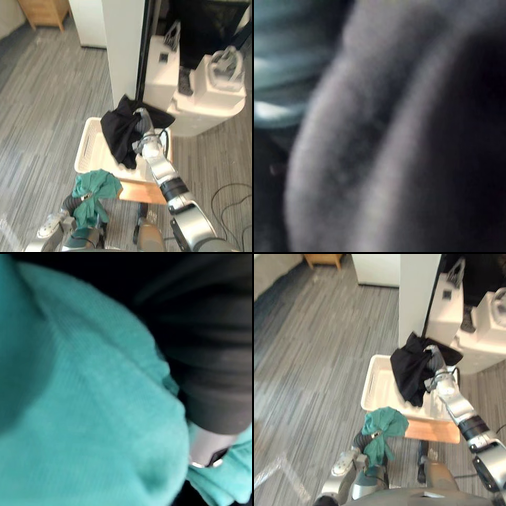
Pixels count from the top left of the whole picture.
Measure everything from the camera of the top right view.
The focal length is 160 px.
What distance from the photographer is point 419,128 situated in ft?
0.28

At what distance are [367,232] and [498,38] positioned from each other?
0.326 ft

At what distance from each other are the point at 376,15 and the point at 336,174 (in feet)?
0.21

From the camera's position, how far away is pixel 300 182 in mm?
65

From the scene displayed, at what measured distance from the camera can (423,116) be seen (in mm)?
91

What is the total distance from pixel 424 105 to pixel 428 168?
0.04m

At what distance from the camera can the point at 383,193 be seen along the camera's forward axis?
0.229 ft

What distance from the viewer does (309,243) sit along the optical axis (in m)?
0.06

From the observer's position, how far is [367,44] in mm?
65

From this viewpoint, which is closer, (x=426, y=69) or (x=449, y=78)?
(x=426, y=69)

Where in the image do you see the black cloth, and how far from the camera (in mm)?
(376, 131), 63 mm

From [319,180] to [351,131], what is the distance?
0.92 inches

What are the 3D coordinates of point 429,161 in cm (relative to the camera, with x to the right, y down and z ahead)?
(3.0, 2.1, 9.6)

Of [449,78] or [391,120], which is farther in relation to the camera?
[449,78]

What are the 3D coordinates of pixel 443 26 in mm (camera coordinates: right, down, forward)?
(22, -35, 57)

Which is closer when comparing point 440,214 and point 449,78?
point 440,214

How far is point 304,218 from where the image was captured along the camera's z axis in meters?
0.06

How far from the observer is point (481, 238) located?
0.230 ft
